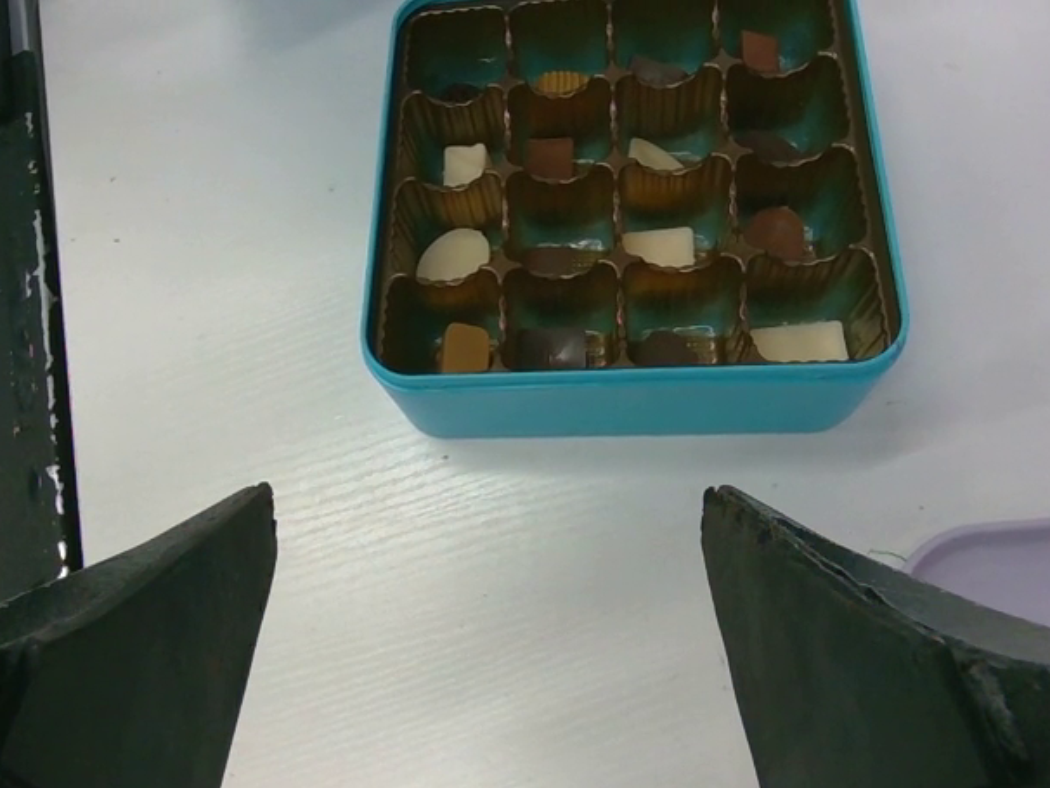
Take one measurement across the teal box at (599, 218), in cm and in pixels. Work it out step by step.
Real size ≈ 18.2 cm
Edge pixels: (375, 218), (889, 218)
Size in pixels = 889 - 375 = 514 px
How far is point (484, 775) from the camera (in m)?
0.262
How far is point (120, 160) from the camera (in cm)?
38.9
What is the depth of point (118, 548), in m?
0.315
